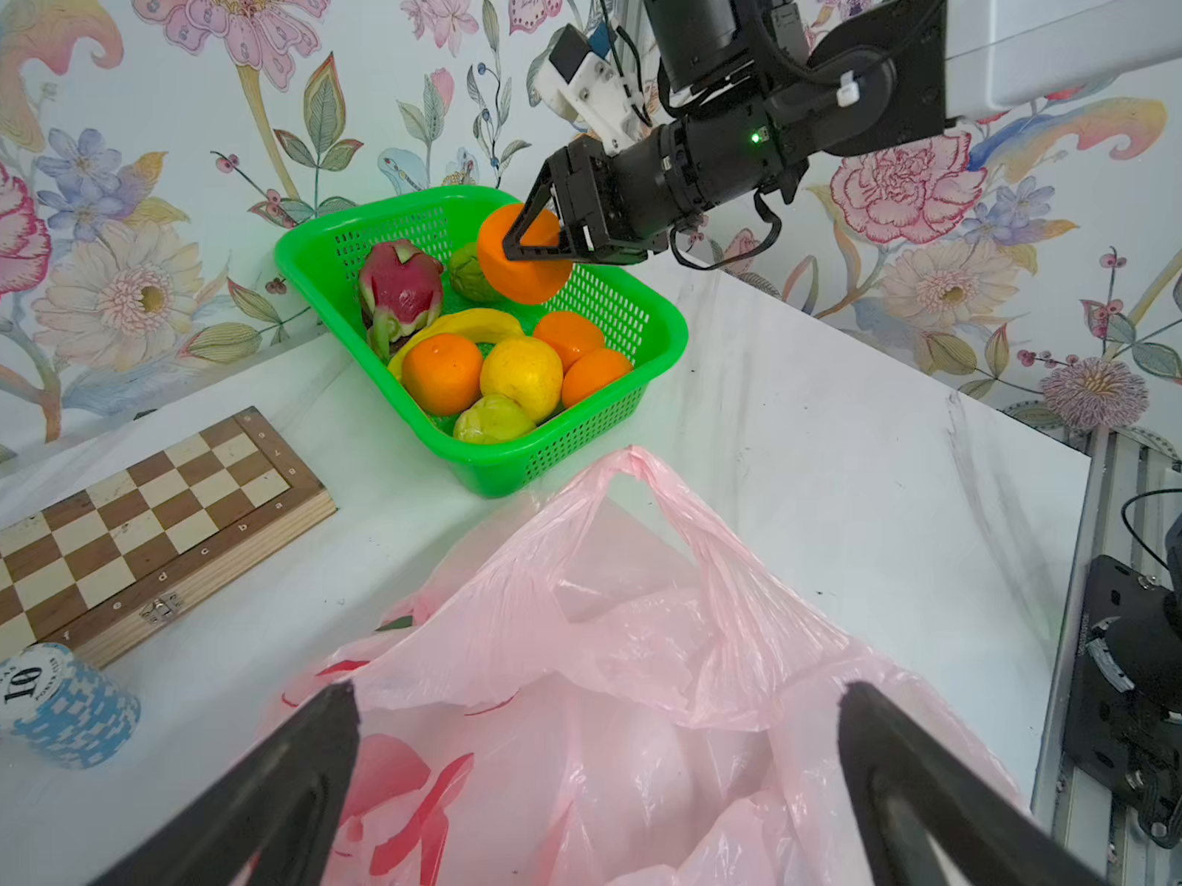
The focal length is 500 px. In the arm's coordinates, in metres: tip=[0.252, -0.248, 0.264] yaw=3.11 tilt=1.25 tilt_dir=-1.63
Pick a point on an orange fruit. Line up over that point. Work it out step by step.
Orange fruit: pixel (445, 361)
Going straight down, the gripper lands at: (560, 877)
Offset right in the picture ~ -0.120 m
Offset up in the picture ~ 0.334 m
Picture right, in the arm's axes = (cos(yaw), sin(yaw)) = (cos(3.11), sin(3.11)) = (-1.000, 0.032)
Picture up, in the arm's axes = (-sin(yaw), cos(yaw)) = (-0.032, -1.000)
Move = offset right * picture right + offset up * picture up = -0.120 * (-1.000, 0.032) + 0.334 * (-0.032, -1.000) = (0.109, -0.338) m
New position = tip + move = (0.252, -0.248) + (0.109, -0.338) = (0.361, -0.586) m
Distance to move = sqrt(0.109**2 + (-0.338)**2) = 0.355 m
Lined up before moving (within 0.02 m)? 0.355 >= 0.02, so no
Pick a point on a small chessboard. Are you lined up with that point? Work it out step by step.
Small chessboard: pixel (81, 577)
Going straight down, the gripper lands at: (560, 877)
Offset right in the picture ~ -0.321 m
Offset up in the picture ~ 0.141 m
Picture right, in the arm's axes = (cos(yaw), sin(yaw)) = (cos(3.11), sin(3.11)) = (-1.000, 0.032)
Picture up, in the arm's axes = (-sin(yaw), cos(yaw)) = (-0.032, -1.000)
Move = offset right * picture right + offset up * picture up = -0.321 * (-1.000, 0.032) + 0.141 * (-0.032, -1.000) = (0.316, -0.151) m
New position = tip + move = (0.252, -0.248) + (0.316, -0.151) = (0.568, -0.399) m
Distance to move = sqrt(0.316**2 + (-0.151)**2) = 0.350 m
Lined up (within 0.02 m)? 0.350 >= 0.02, so no
